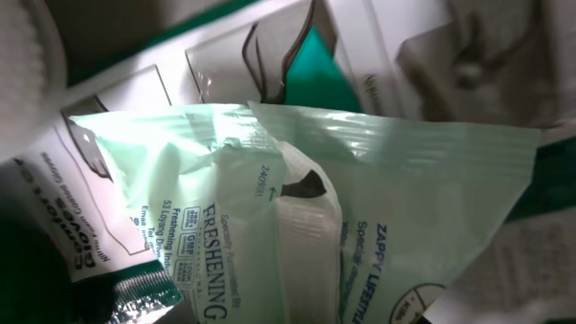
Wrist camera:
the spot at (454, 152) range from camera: 7.6 centimetres
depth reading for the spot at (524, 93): 7.7 centimetres
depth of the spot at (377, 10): 7.5 centimetres
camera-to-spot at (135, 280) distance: 10.8 centimetres
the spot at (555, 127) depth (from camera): 8.0 centimetres
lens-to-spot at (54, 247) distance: 11.1 centimetres
